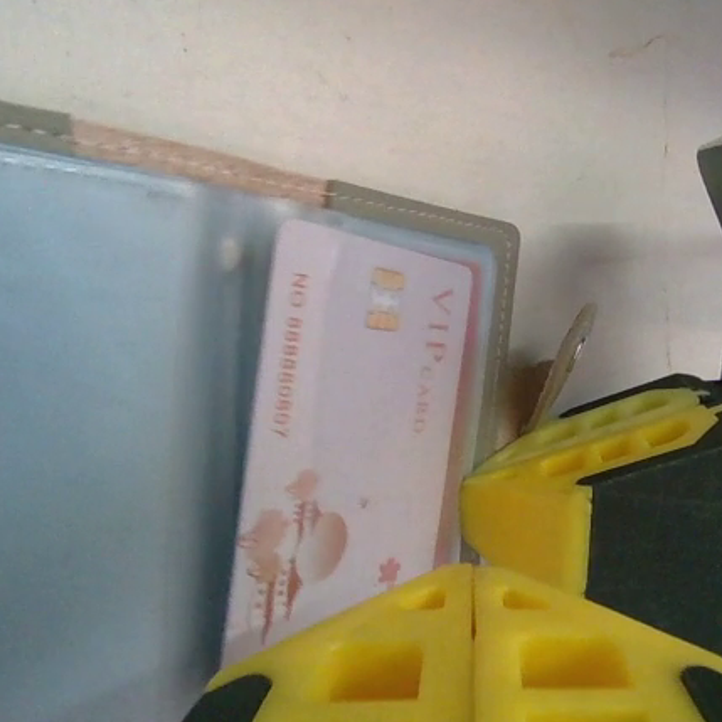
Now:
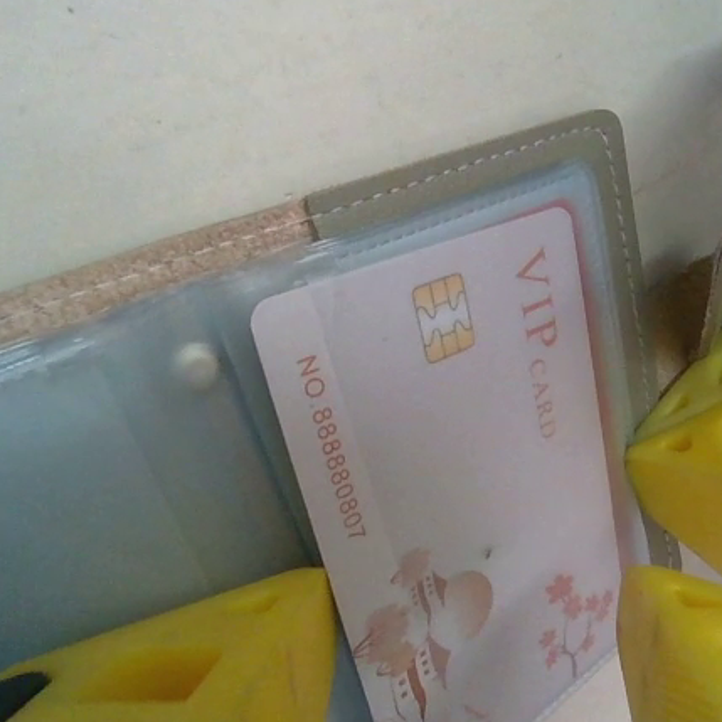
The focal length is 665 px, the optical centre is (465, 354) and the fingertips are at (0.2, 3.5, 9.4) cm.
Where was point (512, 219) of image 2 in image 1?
[443, 259]
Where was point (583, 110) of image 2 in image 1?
[497, 221]
